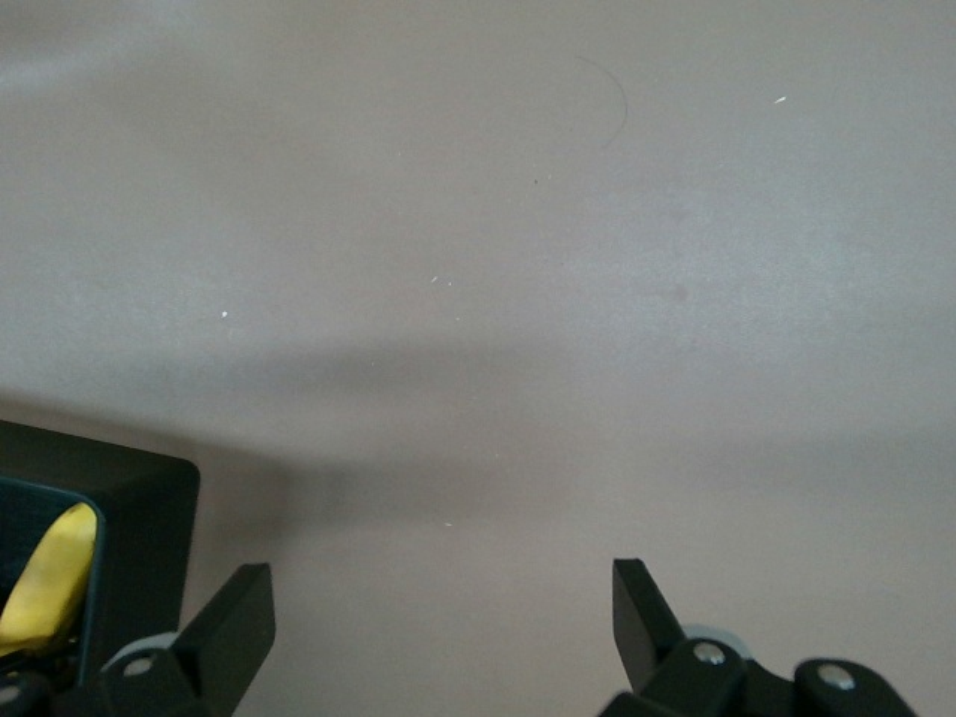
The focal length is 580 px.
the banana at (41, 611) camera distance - 0.329 m
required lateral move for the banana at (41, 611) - left
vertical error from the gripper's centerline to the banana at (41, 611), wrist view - 0.103 m down
